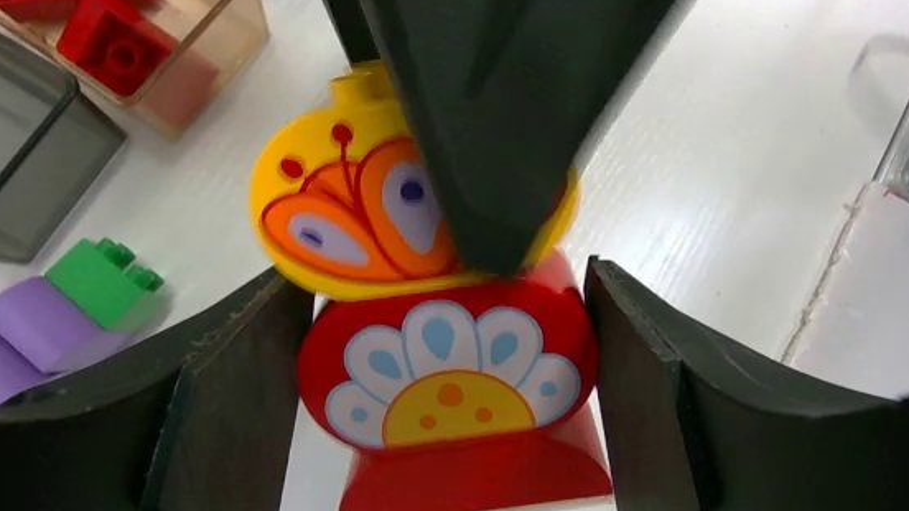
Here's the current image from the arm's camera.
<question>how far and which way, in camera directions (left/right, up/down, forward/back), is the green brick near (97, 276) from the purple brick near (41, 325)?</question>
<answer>1.0 cm right, 1.5 cm up and 1.7 cm forward</answer>
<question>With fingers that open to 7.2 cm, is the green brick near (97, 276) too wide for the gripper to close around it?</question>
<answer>no</answer>
